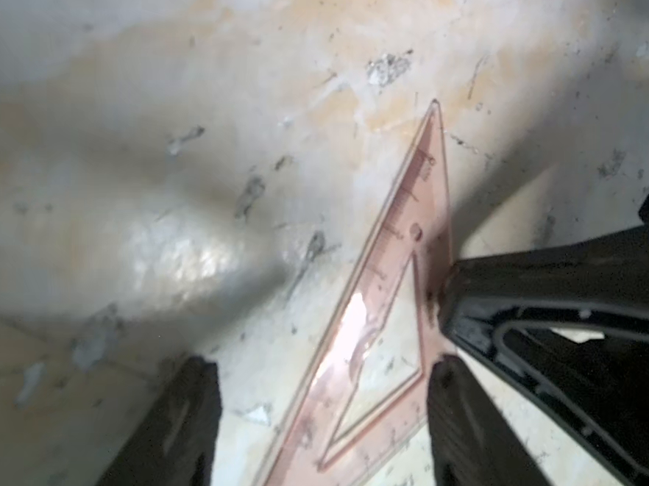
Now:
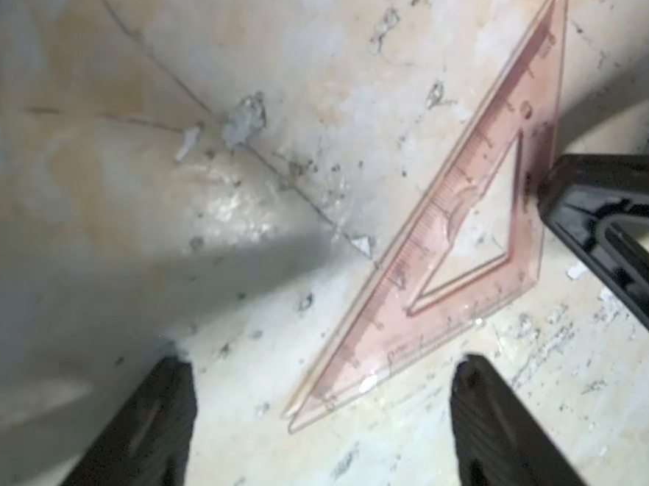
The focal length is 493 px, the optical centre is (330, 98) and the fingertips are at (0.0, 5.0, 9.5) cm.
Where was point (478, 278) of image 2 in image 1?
[394, 403]
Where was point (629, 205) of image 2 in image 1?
[520, 310]
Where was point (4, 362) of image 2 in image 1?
out of view
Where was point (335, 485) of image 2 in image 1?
out of view
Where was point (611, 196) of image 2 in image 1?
[502, 304]
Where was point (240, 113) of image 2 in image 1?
[92, 331]
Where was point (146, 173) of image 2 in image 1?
out of view
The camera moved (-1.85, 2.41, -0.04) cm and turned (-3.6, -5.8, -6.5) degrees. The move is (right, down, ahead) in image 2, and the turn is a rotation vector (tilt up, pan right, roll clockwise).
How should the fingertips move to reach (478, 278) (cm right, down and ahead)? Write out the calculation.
Match in image 1: (394, 403)
Lens distortion: small
Corrected for the turn = (394, 403) rotated by (3.6, 5.8, 6.5) degrees = (409, 374)
Shift in y = 374 − 278 = 96 px
Pixels from centre = 374 − 98 = 276 px
Depth = (focal length × move down − pixels from centre × move ahead) ÷ shift = (493 × 2.41 − 276 × (-0.04)) ÷ 96 = (1188.13 − (-11.04)) ÷ 96 = 1199.17 ÷ 96 = 12.5 cm
Right of the camera ≈ 3.8 cm
Down from the camera ≈ 4.3 cm
From the fingertips = (right, down, depth) − fingertips = (3.8, 4.3, 12.5) − (0.0, 5.0, 9.5) = (3.8, -0.7, 3.0) cm
Between the fingers? no
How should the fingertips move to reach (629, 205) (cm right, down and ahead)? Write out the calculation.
Match in image 1: (520, 310)
Lens distortion: small
Corrected for the turn = (520, 310) rotated by (3.6, 5.8, 6.5) degrees = (549, 305)
Shift in y = 305 − 205 = 100 px
Pixels from centre = 305 − 98 = 207 px
Depth = (focal length × move down − pixels from centre × move ahead) ÷ shift = (493 × 2.41 − 207 × (-0.04)) ÷ 100 = (1188.13 − (-8.28)) ÷ 100 = 1196.41 ÷ 100 = 12.0 cm
Right of the camera ≈ 7.3 cm
Down from the camera ≈ 2.4 cm
From the fingertips = (right, down, depth) − fingertips = (7.3, 2.4, 12.0) − (0.0, 5.0, 9.5) = (7.3, -2.6, 2.5) cm
Between the fingers? no
